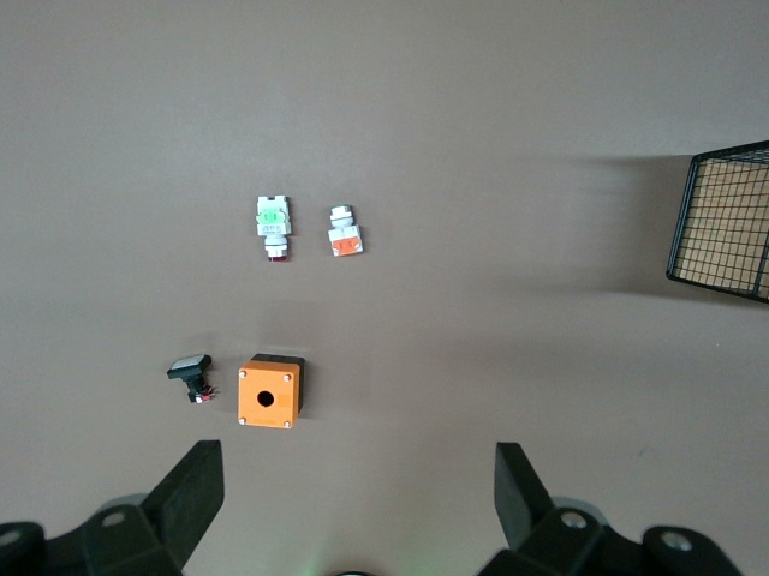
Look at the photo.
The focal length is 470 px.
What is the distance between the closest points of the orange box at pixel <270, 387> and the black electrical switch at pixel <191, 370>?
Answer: ~6 centimeters
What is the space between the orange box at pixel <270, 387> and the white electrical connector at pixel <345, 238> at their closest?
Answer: ~15 centimeters
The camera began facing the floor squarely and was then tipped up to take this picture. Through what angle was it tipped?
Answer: ~10°
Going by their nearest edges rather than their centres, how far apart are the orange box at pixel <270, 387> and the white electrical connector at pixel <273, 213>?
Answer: ~13 centimeters
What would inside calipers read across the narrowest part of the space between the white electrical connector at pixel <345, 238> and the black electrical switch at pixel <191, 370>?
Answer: ~23 centimeters
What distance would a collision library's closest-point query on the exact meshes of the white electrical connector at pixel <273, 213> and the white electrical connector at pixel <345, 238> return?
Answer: ~5 centimeters
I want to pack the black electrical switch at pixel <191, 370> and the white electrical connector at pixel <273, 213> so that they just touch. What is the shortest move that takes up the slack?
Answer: ~17 centimeters
